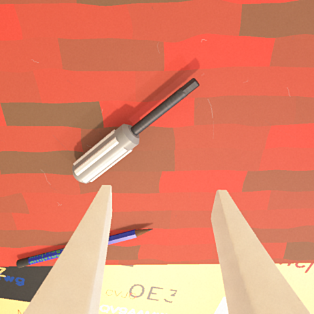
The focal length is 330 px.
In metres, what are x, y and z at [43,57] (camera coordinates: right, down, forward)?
(-0.070, -0.062, 0.203)

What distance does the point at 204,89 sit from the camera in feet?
0.70

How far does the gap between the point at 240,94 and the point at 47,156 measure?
0.14m

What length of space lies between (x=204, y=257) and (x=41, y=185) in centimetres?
15.7

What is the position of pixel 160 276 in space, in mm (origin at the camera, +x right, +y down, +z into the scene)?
(4, 116, 316)

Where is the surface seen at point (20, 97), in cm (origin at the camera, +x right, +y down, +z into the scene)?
(-9.1, -3.9, 21.7)

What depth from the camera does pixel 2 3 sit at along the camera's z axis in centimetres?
18.7

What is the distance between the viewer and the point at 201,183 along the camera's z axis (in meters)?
0.25

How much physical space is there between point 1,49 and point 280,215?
0.24 m

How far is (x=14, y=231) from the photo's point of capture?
282 millimetres

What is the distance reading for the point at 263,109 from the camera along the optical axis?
0.22m

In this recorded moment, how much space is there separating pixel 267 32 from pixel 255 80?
29 mm

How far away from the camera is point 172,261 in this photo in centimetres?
30.1

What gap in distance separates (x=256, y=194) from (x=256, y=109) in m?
0.07

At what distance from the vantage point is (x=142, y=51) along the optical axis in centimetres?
20.1

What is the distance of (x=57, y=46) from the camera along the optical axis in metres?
0.20

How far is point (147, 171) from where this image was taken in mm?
249
